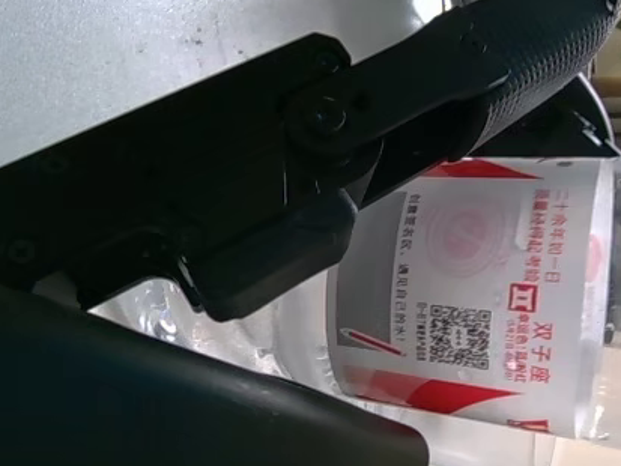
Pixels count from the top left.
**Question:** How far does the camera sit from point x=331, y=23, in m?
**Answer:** 0.229 meters

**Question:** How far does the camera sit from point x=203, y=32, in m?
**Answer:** 0.175 meters

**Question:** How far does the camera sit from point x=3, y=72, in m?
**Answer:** 0.130 meters

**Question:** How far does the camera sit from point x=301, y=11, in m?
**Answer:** 0.213 meters

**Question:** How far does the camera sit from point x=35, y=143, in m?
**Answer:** 0.135 meters

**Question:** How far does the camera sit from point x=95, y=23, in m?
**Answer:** 0.147 meters

